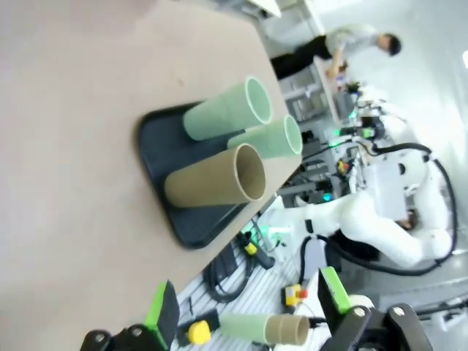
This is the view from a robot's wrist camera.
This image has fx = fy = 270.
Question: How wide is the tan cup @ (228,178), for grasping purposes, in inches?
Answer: 2.8 in

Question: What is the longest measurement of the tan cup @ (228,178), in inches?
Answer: 6.4 in

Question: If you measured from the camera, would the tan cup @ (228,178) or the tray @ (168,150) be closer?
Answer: the tan cup

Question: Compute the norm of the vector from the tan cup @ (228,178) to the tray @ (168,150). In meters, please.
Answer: 0.169 m

